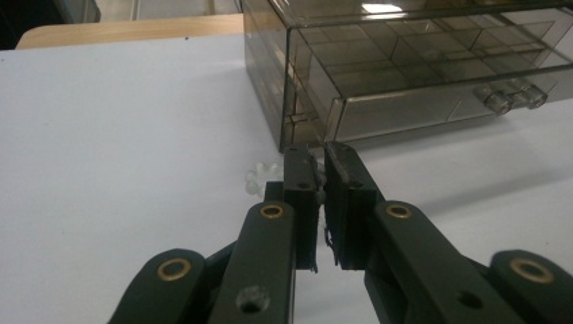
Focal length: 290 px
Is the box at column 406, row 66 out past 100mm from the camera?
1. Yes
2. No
1
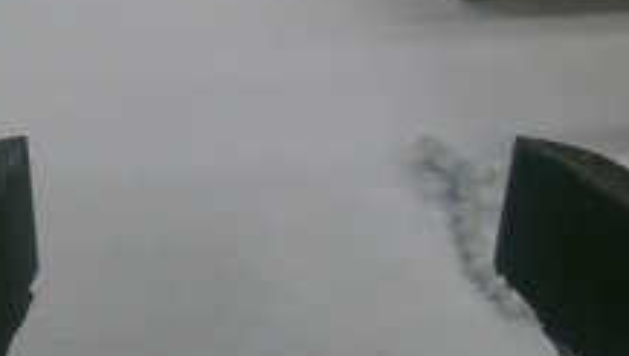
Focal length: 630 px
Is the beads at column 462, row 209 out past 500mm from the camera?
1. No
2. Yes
1
